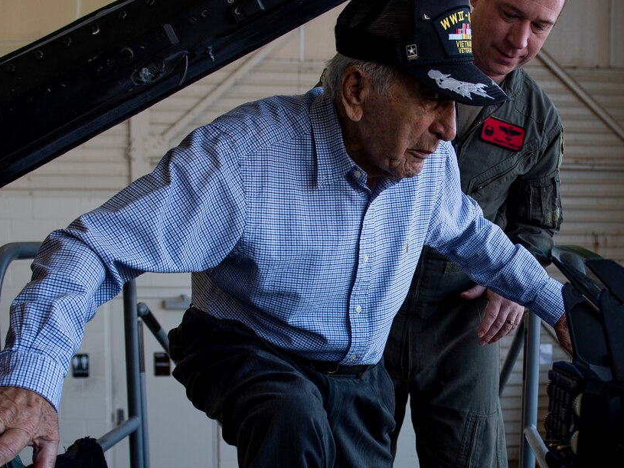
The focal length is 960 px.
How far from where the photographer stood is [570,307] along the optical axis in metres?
1.57

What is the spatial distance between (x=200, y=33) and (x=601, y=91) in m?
6.30

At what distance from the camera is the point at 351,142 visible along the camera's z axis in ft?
6.31

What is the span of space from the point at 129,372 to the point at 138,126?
4608 mm

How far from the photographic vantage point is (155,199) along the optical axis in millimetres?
1703

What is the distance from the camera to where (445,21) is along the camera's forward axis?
5.77 ft

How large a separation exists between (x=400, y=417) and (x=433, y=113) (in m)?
1.03

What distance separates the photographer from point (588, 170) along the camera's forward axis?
788cm

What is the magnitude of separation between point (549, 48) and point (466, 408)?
5.74 metres

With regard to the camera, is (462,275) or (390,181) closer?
(390,181)

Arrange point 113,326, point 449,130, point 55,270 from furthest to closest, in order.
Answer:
point 113,326
point 449,130
point 55,270

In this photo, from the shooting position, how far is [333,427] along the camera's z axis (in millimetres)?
1936

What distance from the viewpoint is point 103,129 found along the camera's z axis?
2.41 metres

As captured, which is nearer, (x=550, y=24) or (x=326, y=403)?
(x=326, y=403)

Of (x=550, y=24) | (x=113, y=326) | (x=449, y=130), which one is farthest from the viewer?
(x=113, y=326)

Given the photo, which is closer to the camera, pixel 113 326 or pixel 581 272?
pixel 581 272

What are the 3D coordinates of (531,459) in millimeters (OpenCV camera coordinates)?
(688, 707, 2901)

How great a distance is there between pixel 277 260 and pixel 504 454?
109 centimetres

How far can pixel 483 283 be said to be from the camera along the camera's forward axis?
2.27m

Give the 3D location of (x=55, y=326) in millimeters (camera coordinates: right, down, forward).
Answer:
(-374, 140, 1459)

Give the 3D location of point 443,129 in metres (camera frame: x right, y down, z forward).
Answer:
(0.25, -0.19, 1.81)

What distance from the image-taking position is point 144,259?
1662 millimetres

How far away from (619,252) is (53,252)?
7.03 meters
